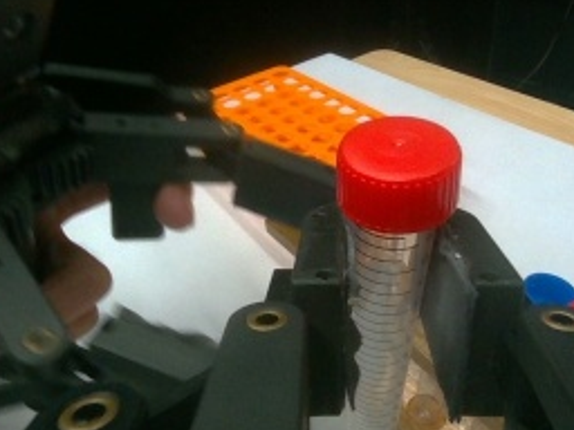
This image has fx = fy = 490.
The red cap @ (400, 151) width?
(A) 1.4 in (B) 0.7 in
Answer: B
